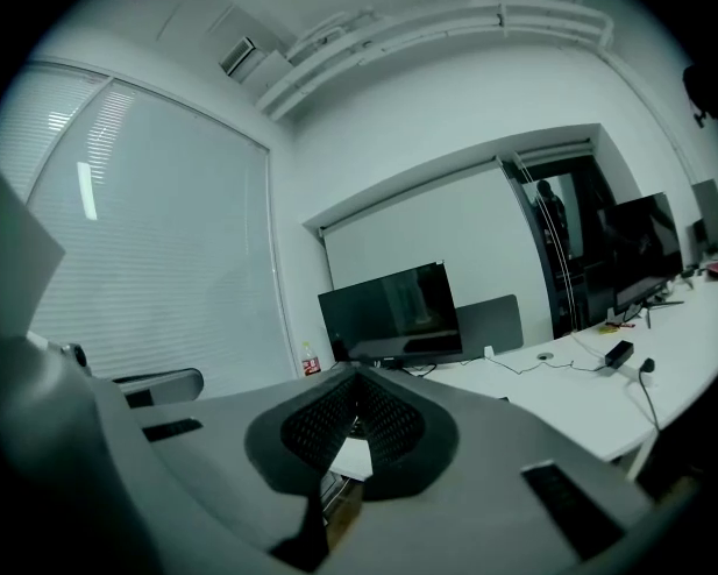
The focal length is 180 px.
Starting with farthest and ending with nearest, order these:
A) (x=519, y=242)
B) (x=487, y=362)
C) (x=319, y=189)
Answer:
(x=319, y=189), (x=519, y=242), (x=487, y=362)

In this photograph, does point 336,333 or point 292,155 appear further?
point 292,155

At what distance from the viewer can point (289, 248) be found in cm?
109.2

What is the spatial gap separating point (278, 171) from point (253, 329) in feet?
3.888

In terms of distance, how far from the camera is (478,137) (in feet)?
2.231

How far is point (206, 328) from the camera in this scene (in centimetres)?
59.5

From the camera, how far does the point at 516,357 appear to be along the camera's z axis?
55.4 centimetres

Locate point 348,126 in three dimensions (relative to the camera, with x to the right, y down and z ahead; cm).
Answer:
(-8.0, -126.5, 109.3)

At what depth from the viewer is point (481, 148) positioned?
2.342ft

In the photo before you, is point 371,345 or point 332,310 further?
point 332,310

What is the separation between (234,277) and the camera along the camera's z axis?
0.765 m

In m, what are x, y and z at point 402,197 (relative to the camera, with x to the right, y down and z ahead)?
(0.282, -0.588, 1.060)

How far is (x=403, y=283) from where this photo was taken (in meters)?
0.701

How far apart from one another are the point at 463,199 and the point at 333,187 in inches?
33.39

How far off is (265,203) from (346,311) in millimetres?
906

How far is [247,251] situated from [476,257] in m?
1.251

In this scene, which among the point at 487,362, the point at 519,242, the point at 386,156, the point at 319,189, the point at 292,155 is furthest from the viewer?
the point at 292,155

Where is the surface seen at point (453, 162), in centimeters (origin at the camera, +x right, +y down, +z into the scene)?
(55.2, -72.9, 83.0)

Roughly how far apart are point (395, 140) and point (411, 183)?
1.004ft

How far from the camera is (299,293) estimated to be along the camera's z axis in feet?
3.516

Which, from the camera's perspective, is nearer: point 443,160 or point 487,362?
point 487,362

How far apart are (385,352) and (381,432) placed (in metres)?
0.727

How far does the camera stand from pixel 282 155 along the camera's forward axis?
4.043ft
